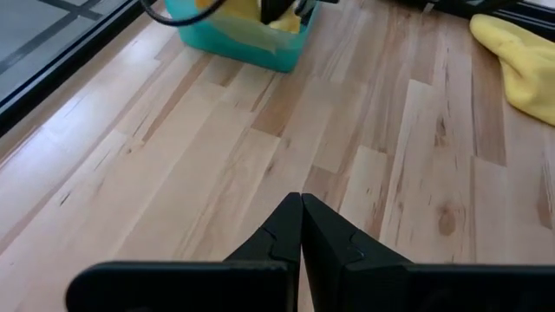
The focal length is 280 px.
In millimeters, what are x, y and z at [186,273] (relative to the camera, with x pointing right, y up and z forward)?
(-12, -14, 35)

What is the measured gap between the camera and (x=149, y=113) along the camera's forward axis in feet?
1.085

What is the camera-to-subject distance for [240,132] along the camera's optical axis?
32.9 cm

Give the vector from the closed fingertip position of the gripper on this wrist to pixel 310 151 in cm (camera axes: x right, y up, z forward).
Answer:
(2.6, 2.8, 21.4)

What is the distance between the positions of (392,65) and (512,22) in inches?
10.13

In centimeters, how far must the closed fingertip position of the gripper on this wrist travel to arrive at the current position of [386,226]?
20.9

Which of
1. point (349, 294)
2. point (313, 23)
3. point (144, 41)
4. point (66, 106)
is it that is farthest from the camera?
point (313, 23)

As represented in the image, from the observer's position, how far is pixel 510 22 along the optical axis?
0.473 metres

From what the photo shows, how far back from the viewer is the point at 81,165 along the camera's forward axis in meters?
0.290

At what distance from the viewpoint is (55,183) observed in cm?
27.8

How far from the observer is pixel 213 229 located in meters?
0.271

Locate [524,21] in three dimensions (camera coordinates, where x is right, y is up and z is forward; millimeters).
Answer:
(414, 233, 471)

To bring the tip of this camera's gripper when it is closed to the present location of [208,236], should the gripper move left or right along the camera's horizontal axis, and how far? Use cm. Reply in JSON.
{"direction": "left", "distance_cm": 7.8}

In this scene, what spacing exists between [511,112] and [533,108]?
2.4 cm

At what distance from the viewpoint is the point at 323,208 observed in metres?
0.092

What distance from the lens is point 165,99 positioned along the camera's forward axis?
0.343 metres

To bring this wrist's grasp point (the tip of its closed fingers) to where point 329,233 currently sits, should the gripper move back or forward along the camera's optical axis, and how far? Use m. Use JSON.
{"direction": "back", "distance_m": 0.037}

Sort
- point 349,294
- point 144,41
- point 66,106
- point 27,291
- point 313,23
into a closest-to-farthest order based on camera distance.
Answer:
point 349,294 < point 27,291 < point 66,106 < point 144,41 < point 313,23

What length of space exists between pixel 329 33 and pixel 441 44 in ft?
0.604

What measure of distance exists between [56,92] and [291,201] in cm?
37.3

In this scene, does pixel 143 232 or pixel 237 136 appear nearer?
pixel 143 232

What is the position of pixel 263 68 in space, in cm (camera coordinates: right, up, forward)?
(-2.2, 12.5, 38.5)

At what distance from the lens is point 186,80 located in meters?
0.362

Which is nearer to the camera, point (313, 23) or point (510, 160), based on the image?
point (510, 160)

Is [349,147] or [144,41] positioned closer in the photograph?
[349,147]

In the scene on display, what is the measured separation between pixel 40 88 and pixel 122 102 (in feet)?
0.304

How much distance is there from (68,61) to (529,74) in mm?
605
